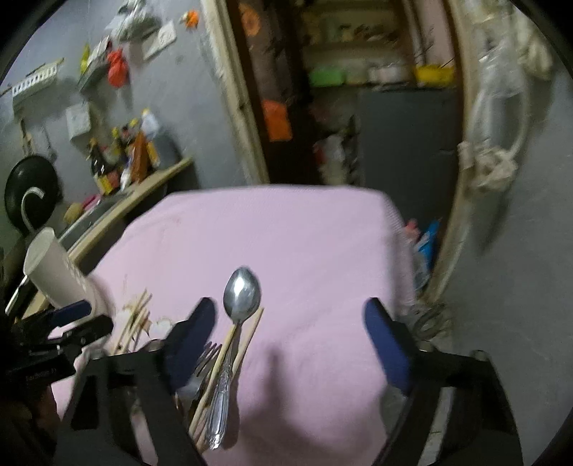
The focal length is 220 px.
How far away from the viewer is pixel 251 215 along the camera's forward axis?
0.31 metres

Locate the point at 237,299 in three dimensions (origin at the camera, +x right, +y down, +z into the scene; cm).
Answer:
(-4.7, 5.4, 19.7)

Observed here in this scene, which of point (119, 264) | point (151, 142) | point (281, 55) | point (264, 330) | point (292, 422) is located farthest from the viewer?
point (281, 55)

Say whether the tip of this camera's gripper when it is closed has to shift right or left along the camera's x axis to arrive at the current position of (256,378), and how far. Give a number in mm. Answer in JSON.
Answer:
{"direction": "left", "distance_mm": 25}

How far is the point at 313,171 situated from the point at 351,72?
93.4cm

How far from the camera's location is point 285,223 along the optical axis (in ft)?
0.95

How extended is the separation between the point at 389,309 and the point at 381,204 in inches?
6.54

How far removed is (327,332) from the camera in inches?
6.60

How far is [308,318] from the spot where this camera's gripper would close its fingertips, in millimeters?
62

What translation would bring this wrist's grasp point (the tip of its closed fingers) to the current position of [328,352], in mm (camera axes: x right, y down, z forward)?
(30, 49, 25)

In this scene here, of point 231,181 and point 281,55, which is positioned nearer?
point 231,181

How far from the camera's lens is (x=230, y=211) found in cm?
33.1

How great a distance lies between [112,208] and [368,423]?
30.72 inches

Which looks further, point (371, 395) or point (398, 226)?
point (398, 226)

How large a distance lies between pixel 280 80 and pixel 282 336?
4.739ft

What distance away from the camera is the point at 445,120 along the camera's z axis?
655 mm

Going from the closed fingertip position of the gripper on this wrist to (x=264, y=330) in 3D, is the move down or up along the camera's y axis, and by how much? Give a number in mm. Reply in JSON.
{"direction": "down", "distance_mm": 39}

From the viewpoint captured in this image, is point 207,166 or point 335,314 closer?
point 335,314

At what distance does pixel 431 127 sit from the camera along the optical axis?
701mm

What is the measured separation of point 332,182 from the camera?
5.152 ft

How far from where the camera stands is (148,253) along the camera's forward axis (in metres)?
0.29

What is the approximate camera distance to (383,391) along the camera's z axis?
0.404ft

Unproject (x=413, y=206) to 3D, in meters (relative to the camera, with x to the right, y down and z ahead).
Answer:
(0.639, -0.181, 0.983)

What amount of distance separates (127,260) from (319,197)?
32.2 cm

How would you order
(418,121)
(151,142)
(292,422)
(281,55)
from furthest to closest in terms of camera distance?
1. (281,55)
2. (418,121)
3. (151,142)
4. (292,422)

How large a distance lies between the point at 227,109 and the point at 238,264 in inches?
22.31

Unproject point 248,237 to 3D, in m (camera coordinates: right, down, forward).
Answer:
(-0.051, -0.006, 0.279)
